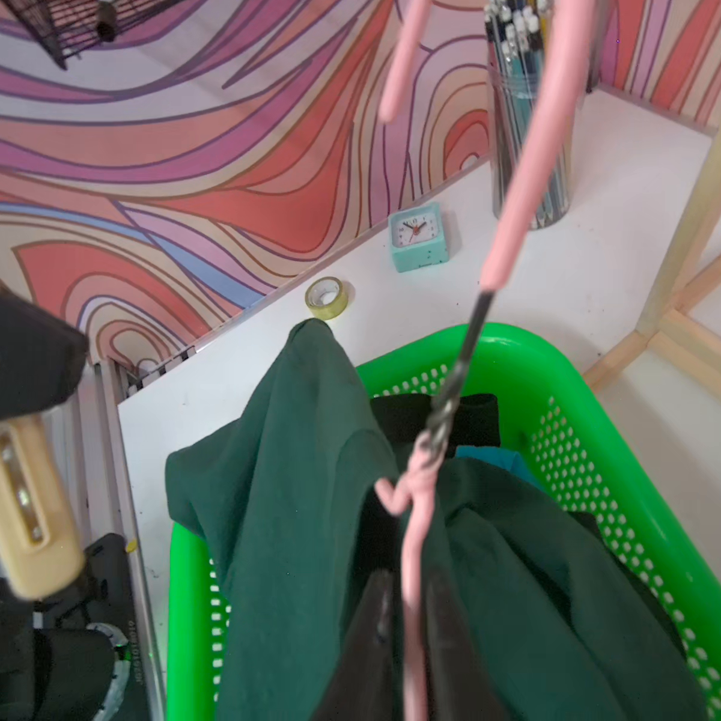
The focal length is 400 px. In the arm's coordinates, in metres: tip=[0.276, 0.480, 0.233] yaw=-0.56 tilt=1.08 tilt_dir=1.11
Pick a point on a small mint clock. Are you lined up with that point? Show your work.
Small mint clock: pixel (419, 241)
Spot straight below the gripper: (478, 637)
Offset right in the image: about -0.034 m
Offset up in the image: about 0.328 m
Image right, in the arm's axes = (cos(yaw), sin(yaw)) = (cos(-0.56), sin(-0.56)) = (0.847, -0.531)
Image up, in the arm's axes = (-sin(yaw), cos(yaw)) = (0.531, 0.847)
Move = offset right * image right + offset up * image up = -0.034 * (0.847, -0.531) + 0.328 * (0.531, 0.847) = (0.145, 0.296) m
Target = tip + move = (0.276, 0.480) + (0.145, 0.296) = (0.421, 0.776) m
Length of the move = sqrt(0.145^2 + 0.296^2) = 0.330 m
Lined up (within 0.02 m)? 0.330 >= 0.02, so no
